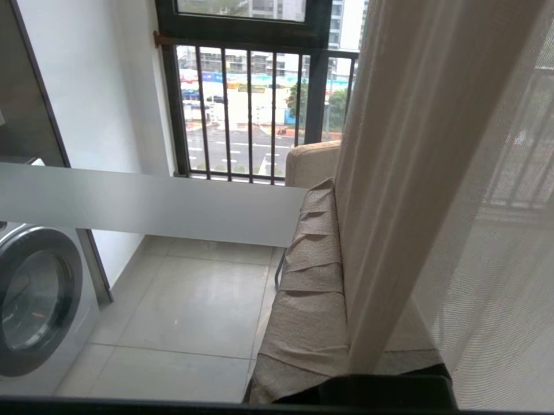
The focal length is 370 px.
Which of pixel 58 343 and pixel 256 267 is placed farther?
pixel 256 267

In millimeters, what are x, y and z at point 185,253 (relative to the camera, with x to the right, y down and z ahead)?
(-475, 250, 2005)

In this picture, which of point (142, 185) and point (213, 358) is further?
point (213, 358)

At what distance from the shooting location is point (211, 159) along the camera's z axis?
2.059 meters

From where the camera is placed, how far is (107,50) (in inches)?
60.07

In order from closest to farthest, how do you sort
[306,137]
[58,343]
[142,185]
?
[142,185], [58,343], [306,137]

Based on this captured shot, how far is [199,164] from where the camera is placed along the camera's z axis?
2.084 metres

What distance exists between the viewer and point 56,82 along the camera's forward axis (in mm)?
1279

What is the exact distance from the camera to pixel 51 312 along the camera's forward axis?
1329mm

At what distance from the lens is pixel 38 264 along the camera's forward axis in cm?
125.2

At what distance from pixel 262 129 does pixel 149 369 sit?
1206 mm

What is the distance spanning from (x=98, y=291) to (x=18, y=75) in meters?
0.891

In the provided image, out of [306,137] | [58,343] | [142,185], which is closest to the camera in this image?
[142,185]

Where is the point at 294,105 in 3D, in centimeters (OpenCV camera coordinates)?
(9.3, -49.8, 182.3)

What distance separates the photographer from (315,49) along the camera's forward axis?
1.672 m

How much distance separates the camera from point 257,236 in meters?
0.375

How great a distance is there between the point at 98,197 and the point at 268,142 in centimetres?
163.6

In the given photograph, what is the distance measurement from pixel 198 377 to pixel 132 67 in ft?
4.413

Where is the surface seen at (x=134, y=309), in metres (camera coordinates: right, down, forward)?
(-0.638, 0.464, 1.729)

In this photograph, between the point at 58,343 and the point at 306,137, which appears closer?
the point at 58,343

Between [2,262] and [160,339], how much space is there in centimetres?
70.9

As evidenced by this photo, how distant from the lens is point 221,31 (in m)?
1.687

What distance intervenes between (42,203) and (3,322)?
3.269 ft
